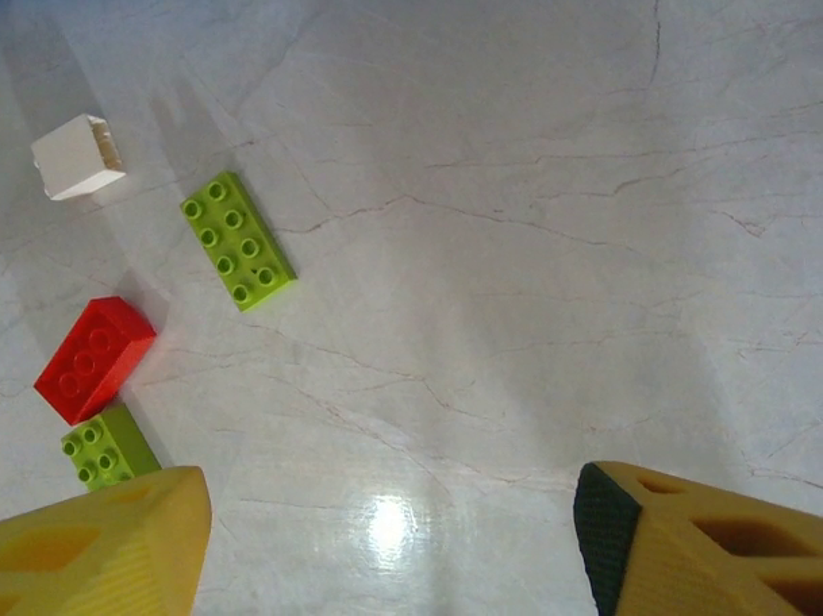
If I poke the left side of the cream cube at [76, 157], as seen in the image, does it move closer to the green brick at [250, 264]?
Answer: yes
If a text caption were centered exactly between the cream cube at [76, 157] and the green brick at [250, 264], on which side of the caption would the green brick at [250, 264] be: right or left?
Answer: right
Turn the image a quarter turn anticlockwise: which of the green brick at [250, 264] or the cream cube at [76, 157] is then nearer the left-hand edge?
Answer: the cream cube
